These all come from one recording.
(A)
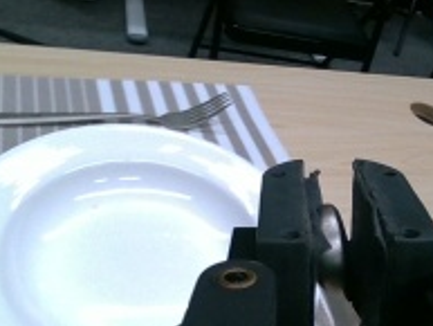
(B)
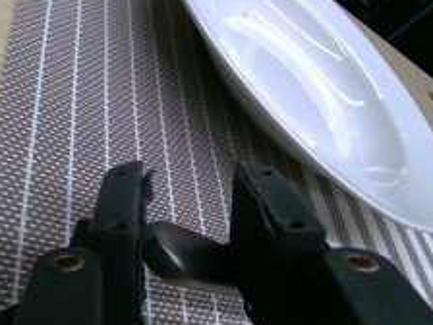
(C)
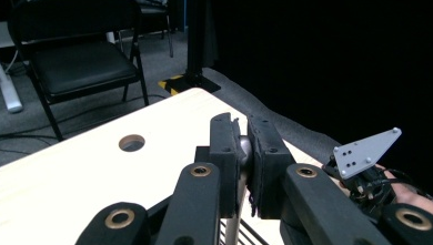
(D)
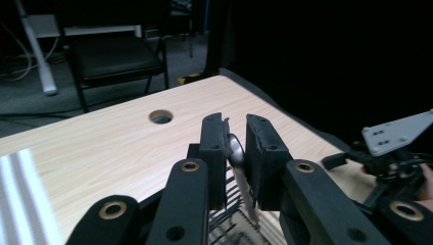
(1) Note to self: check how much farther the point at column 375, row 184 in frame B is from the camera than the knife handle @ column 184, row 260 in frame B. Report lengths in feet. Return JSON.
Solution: {"result_ft": 0.4}
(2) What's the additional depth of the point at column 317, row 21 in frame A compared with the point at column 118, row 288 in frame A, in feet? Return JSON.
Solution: {"result_ft": 3.1}
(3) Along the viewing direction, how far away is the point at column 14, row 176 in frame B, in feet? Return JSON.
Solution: {"result_ft": 0.4}
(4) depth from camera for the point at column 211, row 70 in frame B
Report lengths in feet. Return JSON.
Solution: {"result_ft": 0.7}
